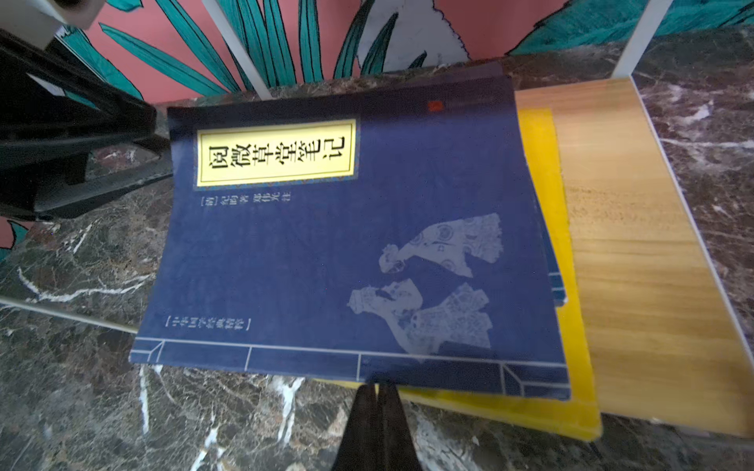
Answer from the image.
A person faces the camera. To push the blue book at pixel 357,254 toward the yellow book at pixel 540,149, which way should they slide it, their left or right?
Left
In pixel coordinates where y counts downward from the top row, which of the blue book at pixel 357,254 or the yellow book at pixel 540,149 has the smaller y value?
The yellow book
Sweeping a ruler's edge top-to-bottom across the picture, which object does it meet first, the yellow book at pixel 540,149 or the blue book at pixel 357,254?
The yellow book
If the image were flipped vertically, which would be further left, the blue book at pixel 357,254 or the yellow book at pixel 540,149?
The blue book
